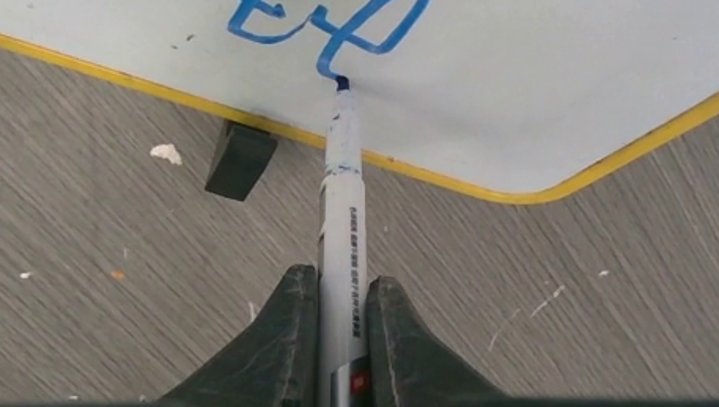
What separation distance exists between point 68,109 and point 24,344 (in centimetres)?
8.5

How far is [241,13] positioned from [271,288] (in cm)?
11.6

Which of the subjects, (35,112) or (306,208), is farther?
(306,208)

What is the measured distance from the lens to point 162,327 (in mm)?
240

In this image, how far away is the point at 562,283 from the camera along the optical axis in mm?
267

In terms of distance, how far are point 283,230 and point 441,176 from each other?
5.8 centimetres

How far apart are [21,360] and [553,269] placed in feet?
0.644

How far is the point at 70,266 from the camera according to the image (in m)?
0.227

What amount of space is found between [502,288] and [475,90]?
4.40 inches

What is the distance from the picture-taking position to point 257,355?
0.311 ft

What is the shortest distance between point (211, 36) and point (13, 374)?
5.88 inches

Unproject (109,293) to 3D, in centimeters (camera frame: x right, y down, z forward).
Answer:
(-8.6, 3.1, 23.2)

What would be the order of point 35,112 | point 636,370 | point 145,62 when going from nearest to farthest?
point 145,62, point 35,112, point 636,370

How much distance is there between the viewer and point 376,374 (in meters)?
0.097

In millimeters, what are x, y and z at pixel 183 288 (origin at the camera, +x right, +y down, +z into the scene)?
(-61, 30, 237)

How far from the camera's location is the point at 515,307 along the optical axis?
0.266m

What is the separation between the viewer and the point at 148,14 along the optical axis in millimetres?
158

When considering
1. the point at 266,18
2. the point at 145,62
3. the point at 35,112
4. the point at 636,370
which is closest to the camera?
the point at 266,18

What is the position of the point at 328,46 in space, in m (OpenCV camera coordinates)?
(-0.007, -0.037, 0.161)

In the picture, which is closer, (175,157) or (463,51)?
(463,51)

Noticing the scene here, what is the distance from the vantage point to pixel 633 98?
165 mm

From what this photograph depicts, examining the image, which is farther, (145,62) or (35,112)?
(35,112)

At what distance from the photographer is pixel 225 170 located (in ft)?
0.656
